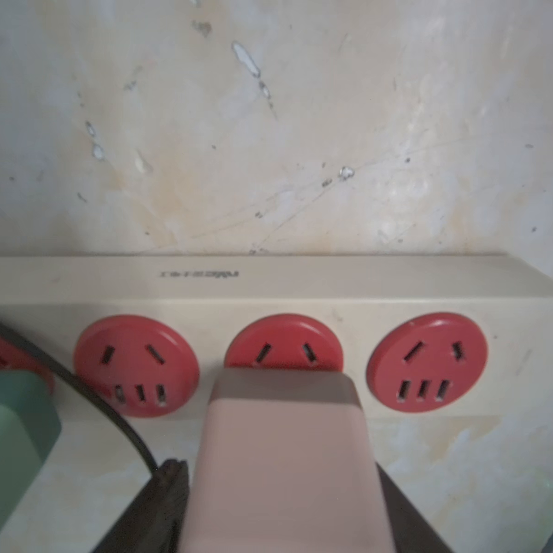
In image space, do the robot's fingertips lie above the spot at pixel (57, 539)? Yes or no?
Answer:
Yes.
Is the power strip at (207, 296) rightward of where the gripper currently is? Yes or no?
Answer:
no
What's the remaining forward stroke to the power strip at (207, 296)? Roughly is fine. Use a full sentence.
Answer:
Measured along the approach axis, the fingertips are short of the power strip at (207, 296) by 1 centimetre.
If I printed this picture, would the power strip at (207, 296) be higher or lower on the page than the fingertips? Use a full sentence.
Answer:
In the picture, the power strip at (207, 296) appears higher than the fingertips.
